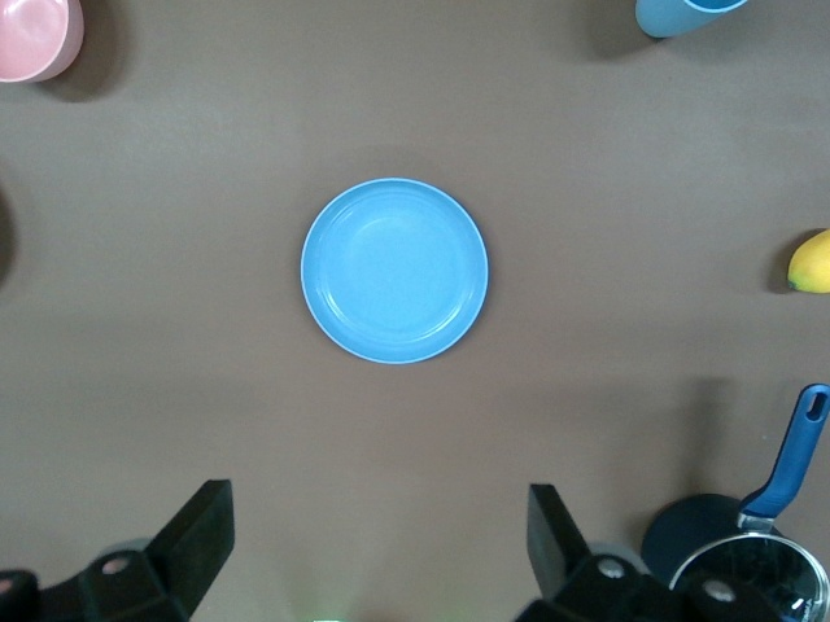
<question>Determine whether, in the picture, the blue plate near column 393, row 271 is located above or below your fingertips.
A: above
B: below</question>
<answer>A: above</answer>
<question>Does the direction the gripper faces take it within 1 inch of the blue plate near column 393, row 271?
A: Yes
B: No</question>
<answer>B: No</answer>
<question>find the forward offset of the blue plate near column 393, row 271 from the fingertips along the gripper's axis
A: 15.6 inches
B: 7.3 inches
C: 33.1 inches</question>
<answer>A: 15.6 inches</answer>
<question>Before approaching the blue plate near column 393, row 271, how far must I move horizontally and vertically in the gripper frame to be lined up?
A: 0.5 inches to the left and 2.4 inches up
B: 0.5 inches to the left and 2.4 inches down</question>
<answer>A: 0.5 inches to the left and 2.4 inches up</answer>
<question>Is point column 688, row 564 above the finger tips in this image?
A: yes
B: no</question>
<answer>B: no</answer>
